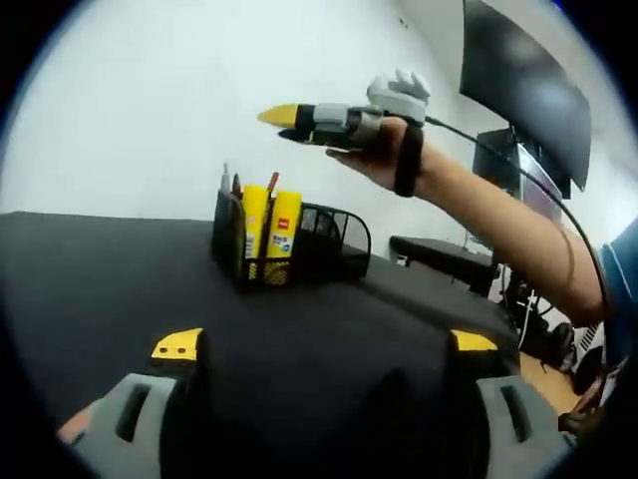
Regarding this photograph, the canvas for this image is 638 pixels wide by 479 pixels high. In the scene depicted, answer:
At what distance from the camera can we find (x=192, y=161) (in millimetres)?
434

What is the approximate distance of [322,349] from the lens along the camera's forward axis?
0.15 meters

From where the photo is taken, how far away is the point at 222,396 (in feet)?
0.27

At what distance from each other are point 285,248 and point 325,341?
0.12 m

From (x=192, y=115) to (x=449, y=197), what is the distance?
56.9 centimetres

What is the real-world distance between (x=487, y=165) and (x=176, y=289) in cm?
122.4

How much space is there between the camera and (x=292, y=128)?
0.685 ft

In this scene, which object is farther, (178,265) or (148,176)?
(148,176)

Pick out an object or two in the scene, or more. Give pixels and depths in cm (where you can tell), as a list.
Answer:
- red pen (271, 184)
- holder (277, 272): 24.1 cm

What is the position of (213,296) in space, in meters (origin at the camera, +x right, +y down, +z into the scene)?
(-0.109, 0.056, 0.184)

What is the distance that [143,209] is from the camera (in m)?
0.38

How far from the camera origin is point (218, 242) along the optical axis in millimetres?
279

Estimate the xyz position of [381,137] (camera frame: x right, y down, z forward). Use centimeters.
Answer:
(6.0, -10.8, 19.8)

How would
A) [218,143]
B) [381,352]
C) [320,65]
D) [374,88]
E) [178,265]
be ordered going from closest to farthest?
[381,352]
[374,88]
[178,265]
[218,143]
[320,65]

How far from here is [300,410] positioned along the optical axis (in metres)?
0.09

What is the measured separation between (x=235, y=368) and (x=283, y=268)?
14.4 cm

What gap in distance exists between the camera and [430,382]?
11.9 centimetres

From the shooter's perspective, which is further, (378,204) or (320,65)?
(378,204)
